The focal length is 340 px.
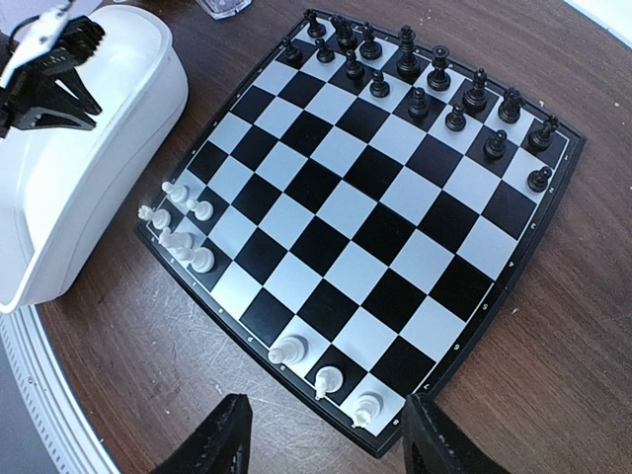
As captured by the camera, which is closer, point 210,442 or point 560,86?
point 210,442

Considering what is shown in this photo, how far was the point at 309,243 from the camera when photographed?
9.18 inches

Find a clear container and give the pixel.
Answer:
(222, 8)

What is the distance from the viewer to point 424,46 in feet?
0.806

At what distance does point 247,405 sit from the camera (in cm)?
9.1

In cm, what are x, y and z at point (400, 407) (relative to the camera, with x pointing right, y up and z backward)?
(5.2, -11.3, -19.5)

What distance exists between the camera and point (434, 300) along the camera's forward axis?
0.204 meters

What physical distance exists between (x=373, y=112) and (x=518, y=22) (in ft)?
0.643

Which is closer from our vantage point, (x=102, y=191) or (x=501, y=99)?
(x=501, y=99)

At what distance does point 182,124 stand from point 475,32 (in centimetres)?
30.5

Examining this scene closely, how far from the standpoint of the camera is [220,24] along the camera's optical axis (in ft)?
1.112

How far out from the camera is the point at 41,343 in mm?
310

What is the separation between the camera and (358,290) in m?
0.218

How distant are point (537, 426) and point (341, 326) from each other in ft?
0.547

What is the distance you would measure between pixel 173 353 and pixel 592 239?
35.3 cm

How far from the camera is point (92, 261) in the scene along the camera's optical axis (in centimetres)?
30.8

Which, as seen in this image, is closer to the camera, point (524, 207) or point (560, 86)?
point (524, 207)

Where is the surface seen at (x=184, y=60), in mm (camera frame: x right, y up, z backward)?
(-162, 205, -338)
